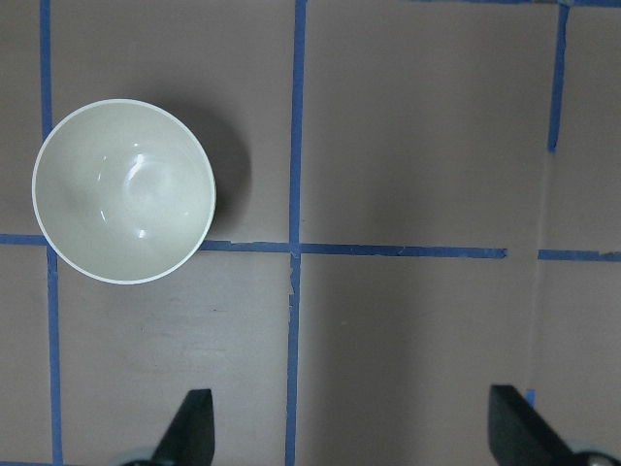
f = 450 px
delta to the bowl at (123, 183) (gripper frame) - left 19.8 cm, up 7.5 cm, forward 28.5 cm
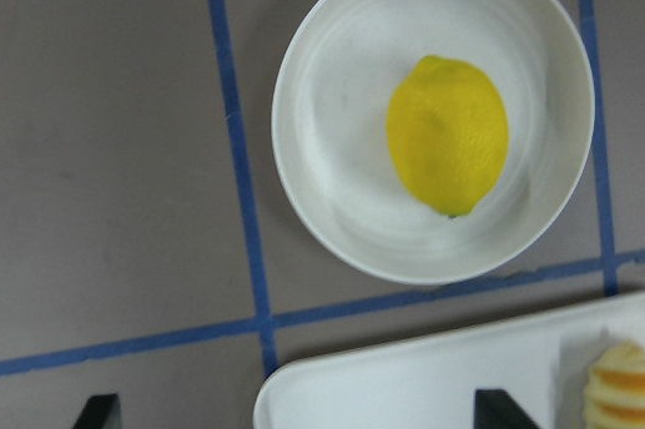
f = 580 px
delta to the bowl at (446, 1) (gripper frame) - right 10.8 cm, up 15.4 cm, forward 21.6 cm
